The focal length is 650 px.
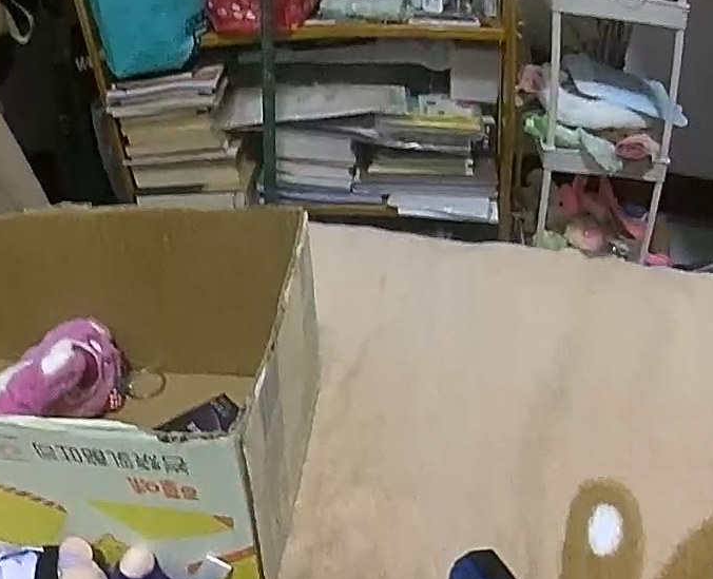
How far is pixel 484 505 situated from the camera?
0.978 feet

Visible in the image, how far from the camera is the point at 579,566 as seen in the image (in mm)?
270

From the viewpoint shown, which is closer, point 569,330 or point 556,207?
point 569,330

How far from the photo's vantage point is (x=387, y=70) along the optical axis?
1.06m

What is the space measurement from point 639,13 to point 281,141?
24.51 inches

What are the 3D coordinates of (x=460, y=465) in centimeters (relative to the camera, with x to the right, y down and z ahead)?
(5.5, 8.6, 31.8)

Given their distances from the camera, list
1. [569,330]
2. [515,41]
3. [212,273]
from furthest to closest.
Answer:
[515,41] > [569,330] > [212,273]

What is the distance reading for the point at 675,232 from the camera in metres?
1.21

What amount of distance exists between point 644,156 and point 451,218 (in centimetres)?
38.7

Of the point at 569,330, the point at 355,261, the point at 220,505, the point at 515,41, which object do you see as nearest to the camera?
the point at 220,505

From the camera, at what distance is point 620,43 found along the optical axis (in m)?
1.00

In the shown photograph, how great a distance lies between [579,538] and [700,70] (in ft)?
3.99

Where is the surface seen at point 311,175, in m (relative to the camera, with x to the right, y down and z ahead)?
(-0.072, -0.196, 1.111)

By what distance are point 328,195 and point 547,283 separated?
2.375 ft

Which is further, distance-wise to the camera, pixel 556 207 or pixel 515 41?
pixel 556 207

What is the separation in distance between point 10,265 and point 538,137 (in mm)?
760

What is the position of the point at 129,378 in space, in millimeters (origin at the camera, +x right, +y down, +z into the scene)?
(-131, 51, 359)

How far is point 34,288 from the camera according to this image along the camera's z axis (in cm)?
33.4

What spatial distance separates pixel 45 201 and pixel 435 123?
682 mm

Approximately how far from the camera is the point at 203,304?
332 mm

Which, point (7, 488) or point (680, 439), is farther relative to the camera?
point (680, 439)

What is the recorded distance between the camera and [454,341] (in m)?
0.39

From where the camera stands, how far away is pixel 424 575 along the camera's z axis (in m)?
0.27
